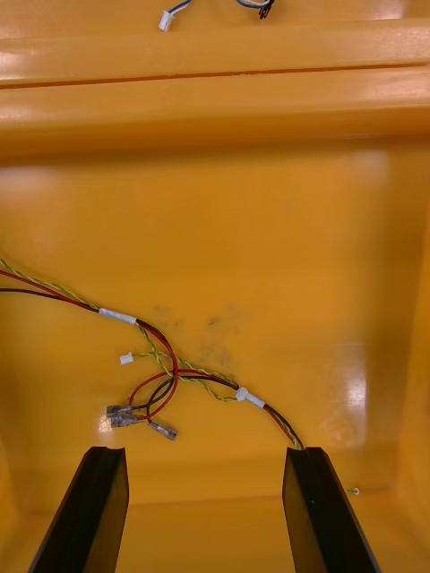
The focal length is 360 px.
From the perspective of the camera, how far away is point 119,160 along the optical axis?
0.669 feet

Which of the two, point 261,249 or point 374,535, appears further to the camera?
point 374,535

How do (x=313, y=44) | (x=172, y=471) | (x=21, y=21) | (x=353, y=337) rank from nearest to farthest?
(x=313, y=44), (x=21, y=21), (x=353, y=337), (x=172, y=471)

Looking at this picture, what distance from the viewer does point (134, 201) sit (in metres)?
0.211

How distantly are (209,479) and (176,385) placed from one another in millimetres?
92

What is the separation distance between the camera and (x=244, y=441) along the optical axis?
264mm

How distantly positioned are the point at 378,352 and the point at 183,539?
0.644 ft

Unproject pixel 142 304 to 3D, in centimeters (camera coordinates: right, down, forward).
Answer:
(-4.2, 1.2, 23.0)

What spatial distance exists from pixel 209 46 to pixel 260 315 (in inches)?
6.08

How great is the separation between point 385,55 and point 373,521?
0.301 metres

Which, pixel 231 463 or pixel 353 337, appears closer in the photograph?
pixel 353 337

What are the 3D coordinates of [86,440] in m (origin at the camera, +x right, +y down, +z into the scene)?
(-0.089, 0.114, 0.259)

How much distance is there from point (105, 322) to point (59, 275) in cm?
4.2

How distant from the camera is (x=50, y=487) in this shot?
0.270 meters

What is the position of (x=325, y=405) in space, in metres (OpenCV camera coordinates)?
(0.087, 0.087, 0.258)

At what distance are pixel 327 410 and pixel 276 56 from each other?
227 mm

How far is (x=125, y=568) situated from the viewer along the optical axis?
0.242 meters

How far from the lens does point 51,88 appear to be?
135mm

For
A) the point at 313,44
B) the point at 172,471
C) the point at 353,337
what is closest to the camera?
the point at 313,44

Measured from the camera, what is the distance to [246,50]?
0.439ft

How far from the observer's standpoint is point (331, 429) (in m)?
0.264

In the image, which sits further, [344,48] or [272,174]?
[272,174]

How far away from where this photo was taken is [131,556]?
0.248 metres
